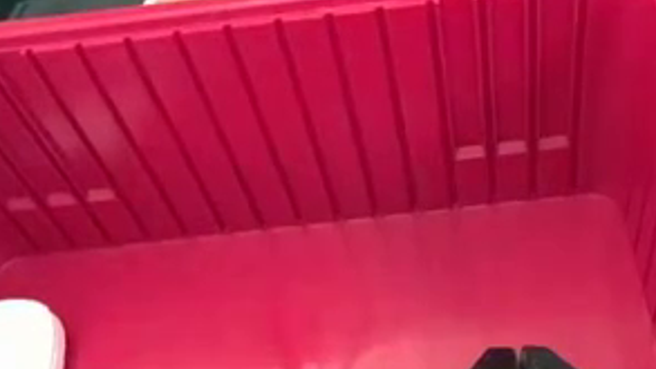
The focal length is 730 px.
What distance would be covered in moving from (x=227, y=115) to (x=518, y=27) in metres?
0.207

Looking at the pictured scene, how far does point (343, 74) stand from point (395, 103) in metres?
0.042

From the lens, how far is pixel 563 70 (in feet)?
1.590

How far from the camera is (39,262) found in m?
0.651

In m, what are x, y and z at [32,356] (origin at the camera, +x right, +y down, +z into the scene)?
(-0.205, 0.123, 0.540)

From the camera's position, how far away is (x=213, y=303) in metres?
0.584

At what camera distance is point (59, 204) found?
1.979 feet

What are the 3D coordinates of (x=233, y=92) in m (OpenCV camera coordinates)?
(-0.061, -0.061, 0.514)

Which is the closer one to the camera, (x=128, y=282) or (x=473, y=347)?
(x=473, y=347)

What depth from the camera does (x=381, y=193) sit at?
0.576 meters

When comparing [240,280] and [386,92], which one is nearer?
[386,92]

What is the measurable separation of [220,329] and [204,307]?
2.7 cm

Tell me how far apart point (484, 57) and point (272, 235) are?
237 mm

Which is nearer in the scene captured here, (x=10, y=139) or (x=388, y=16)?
(x=388, y=16)

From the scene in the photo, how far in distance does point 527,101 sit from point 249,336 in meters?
0.269

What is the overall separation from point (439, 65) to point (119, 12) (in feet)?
0.678

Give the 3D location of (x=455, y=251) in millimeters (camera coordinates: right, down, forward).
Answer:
(100, 52, 560)

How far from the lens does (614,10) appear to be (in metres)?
0.443

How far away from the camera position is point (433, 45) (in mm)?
480

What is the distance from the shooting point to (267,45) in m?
0.485

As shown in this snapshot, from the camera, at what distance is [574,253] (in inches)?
20.85
